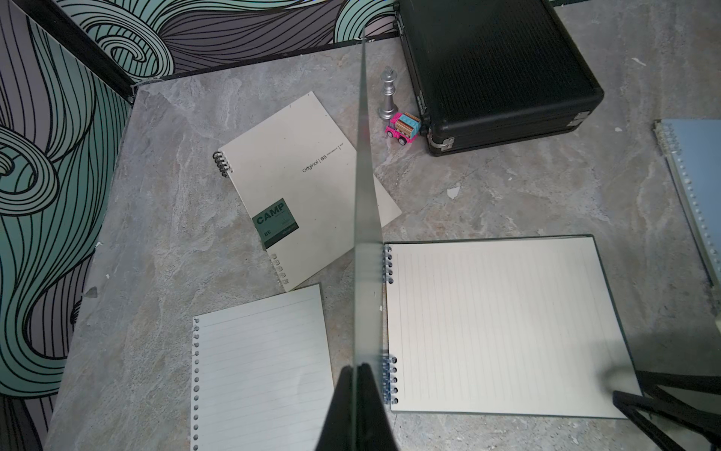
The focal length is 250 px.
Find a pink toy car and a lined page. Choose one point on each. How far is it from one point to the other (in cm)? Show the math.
Pink toy car: at (404, 127), depth ≈ 36.4 cm
Lined page: at (261, 389), depth ≈ 30.3 cm
Offset in the image plane ≈ 36.6 cm
Depth offset = 36.4 − 30.3 = 6.1 cm
Straight-line distance = √(offset in the image plane² + depth offset²) = √(36.6² + 6.1²) = 37.1 cm
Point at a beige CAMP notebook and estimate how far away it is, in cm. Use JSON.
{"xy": [291, 160], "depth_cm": 40.1}
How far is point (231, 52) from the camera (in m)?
0.502
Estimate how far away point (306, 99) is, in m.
0.441
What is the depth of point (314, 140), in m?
0.408
